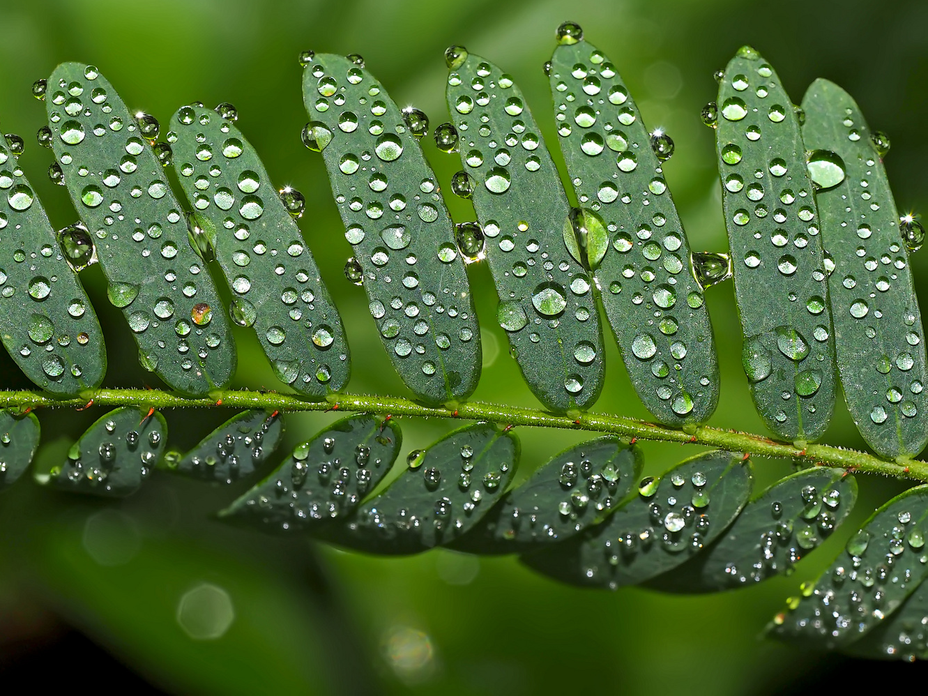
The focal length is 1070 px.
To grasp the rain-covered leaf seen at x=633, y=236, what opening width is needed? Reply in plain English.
The rain-covered leaf seen at x=633, y=236 measures 0.2 inches across.

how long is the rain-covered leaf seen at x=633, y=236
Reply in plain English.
Taking its longest dimension, the rain-covered leaf seen at x=633, y=236 measures about 0.6 inches.

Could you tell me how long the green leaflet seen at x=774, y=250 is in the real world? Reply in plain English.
Measured end to end, the green leaflet seen at x=774, y=250 is approximately 0.6 inches.

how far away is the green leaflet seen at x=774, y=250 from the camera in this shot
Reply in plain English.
The green leaflet seen at x=774, y=250 appears at a camera distance of 1.6 inches.

